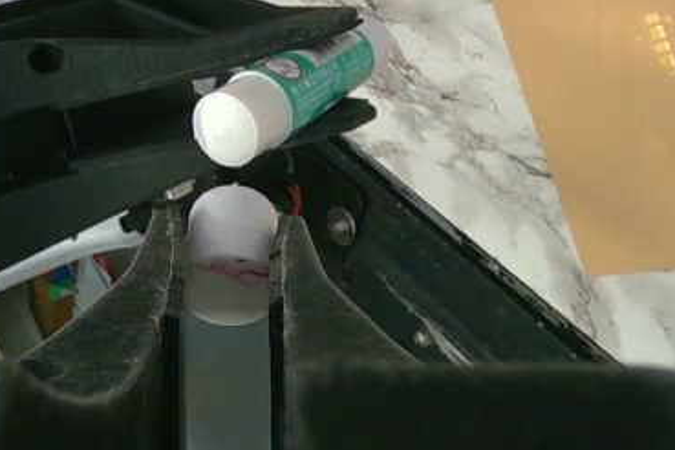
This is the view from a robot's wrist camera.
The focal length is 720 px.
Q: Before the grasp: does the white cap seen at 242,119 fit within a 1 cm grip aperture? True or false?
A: False
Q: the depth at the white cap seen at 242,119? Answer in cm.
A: 16.1 cm
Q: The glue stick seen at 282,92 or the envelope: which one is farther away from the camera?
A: The envelope
